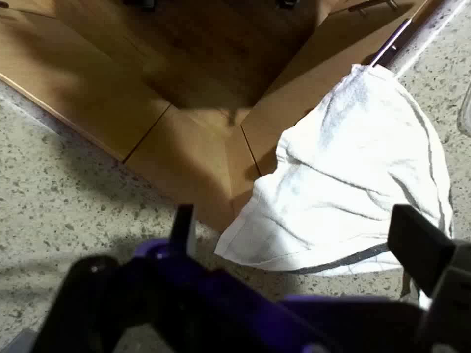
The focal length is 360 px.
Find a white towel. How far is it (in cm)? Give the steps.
Location: (349, 171)
Opposite edges: (275, 271), (431, 122)
Span in the image = sqrt((431 - 275)**2 + (271 - 122)**2) = 216 px
Physical span ~ 26.2 cm
Distance = focal length * physical span / span in the image = 360 * 26.2 / 216 = 43.7 cm
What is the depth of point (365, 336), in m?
0.083
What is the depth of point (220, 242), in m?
0.469
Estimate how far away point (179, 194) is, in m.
0.489
